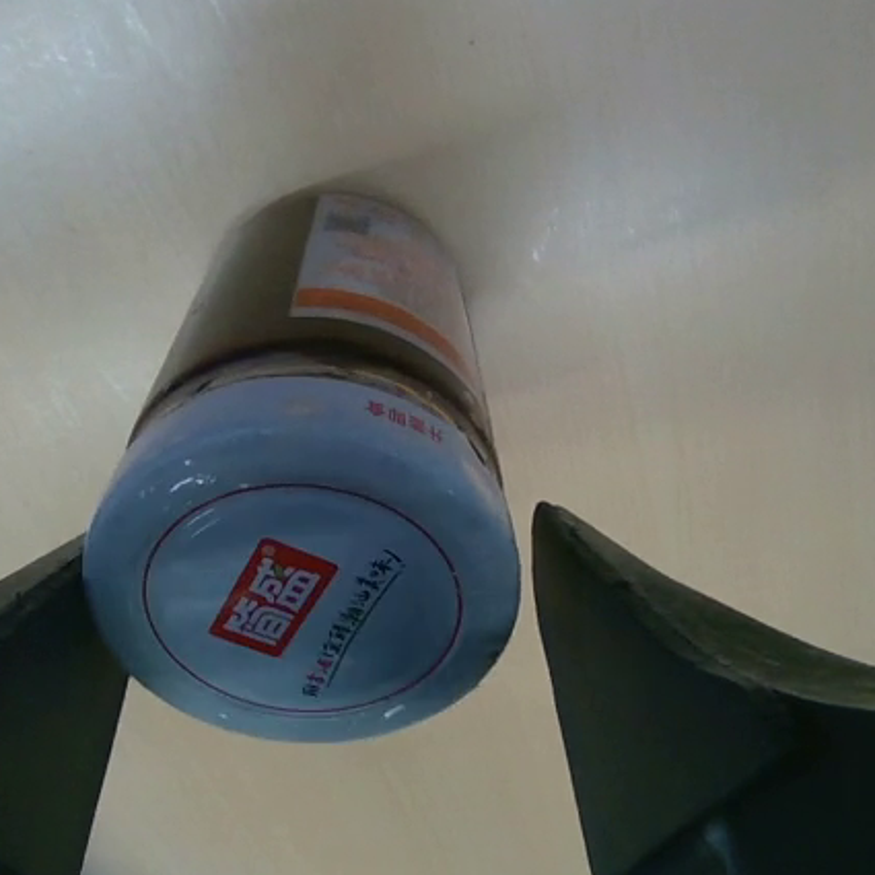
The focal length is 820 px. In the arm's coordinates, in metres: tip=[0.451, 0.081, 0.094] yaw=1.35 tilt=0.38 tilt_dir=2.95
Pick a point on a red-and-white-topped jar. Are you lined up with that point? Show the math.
Red-and-white-topped jar: at (303, 585)
Where the gripper would land: (340, 526)
Offset right in the image: about -0.003 m
Offset up in the image: about 0.021 m (as if seen from straight overhead; perspective puts the point's pixel below the landing spot)
Image right, in the arm's axes = (cos(yaw), sin(yaw)) = (cos(1.35), sin(1.35)) = (0.219, 0.976)
Image up, in the arm's axes = (-sin(yaw), cos(yaw)) = (-0.976, 0.219)
Move = offset right * image right + offset up * image up = -0.003 * (0.219, 0.976) + 0.021 * (-0.976, 0.219) = (-0.021, 0.002) m
Target = tip + move = (0.451, 0.081) + (-0.021, 0.002) = (0.430, 0.083) m
Distance to move = sqrt((-0.021)^2 + 0.002^2) = 0.021 m
Lined up (within 0.02 m)? 0.021 >= 0.02, so no
